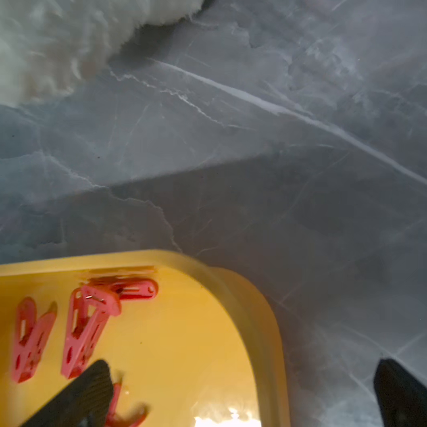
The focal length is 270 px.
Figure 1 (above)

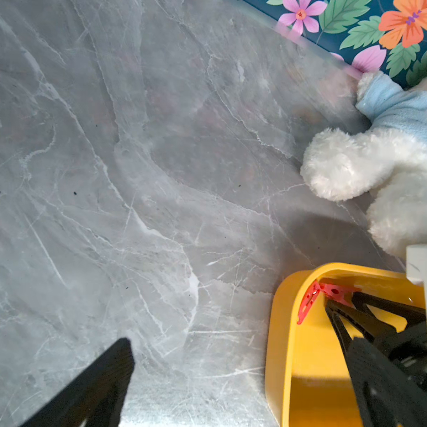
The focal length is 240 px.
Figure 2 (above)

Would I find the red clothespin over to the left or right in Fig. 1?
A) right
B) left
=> B)
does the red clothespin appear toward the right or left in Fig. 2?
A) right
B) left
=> A)
